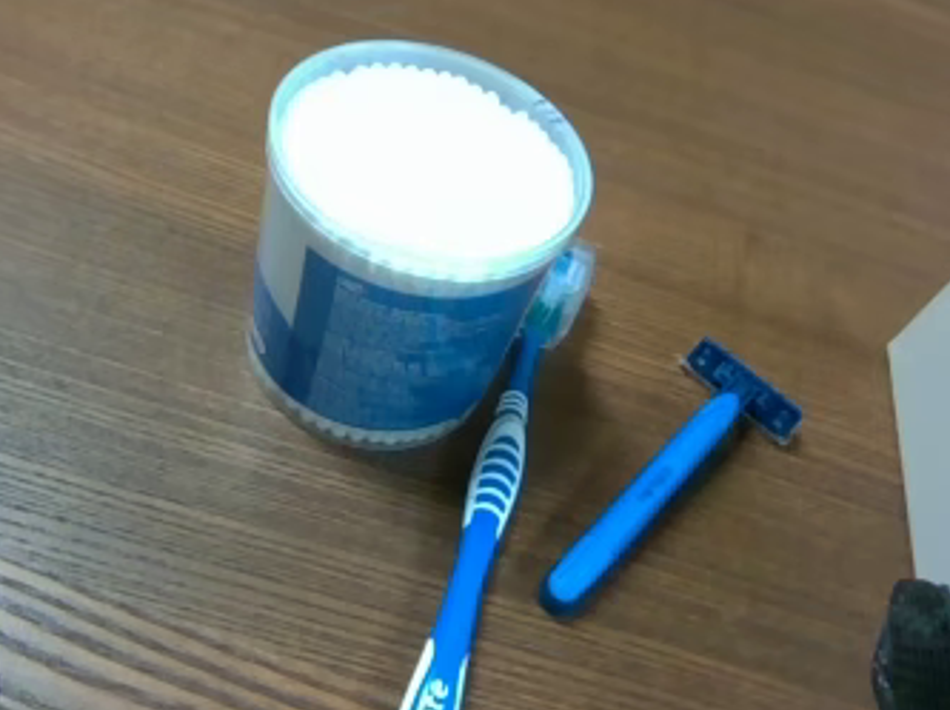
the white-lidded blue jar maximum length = 4.3 inches
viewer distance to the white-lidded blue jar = 8.4 inches
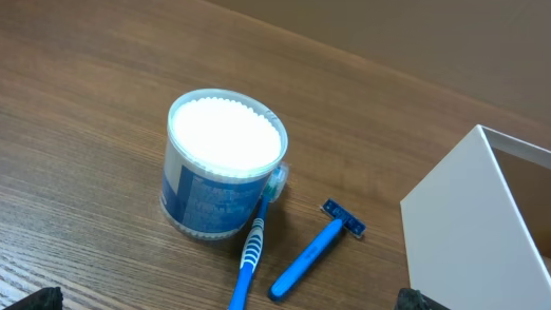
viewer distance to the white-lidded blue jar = 8.6 inches
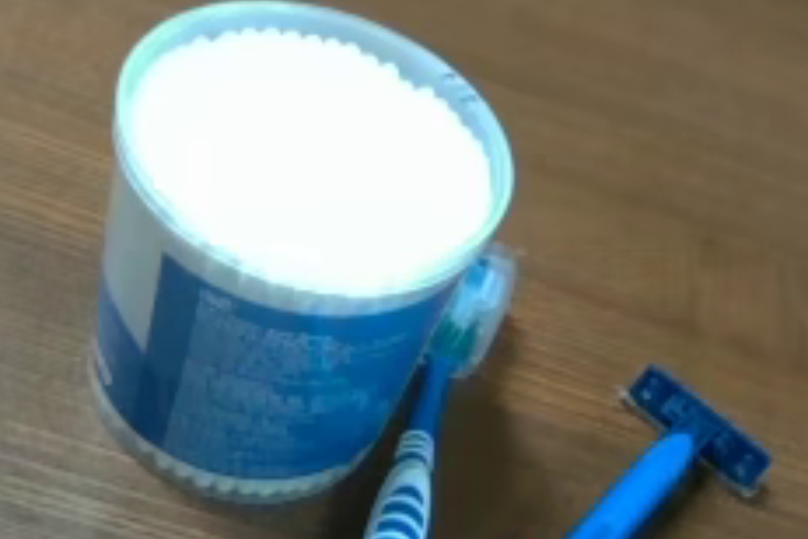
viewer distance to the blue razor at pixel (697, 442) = 11.7 inches
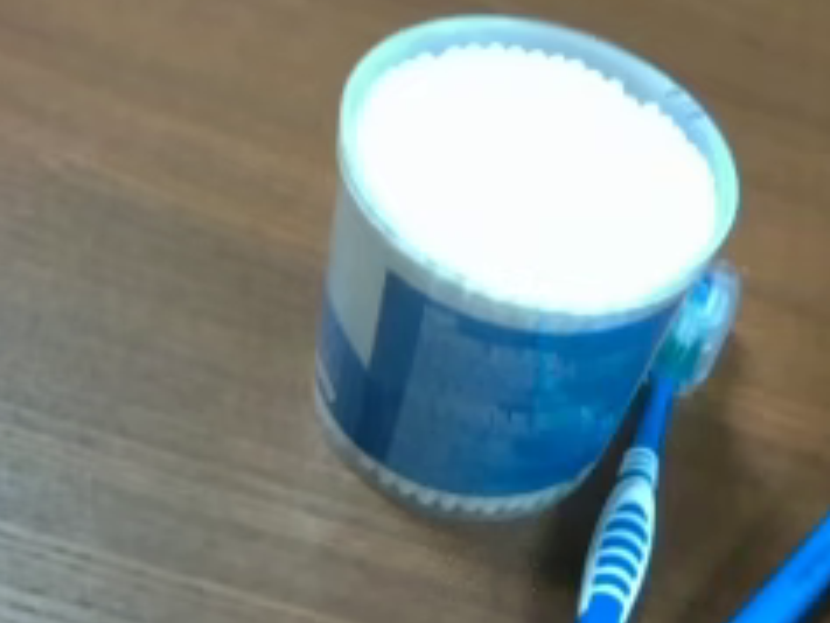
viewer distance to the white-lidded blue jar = 8.8 inches
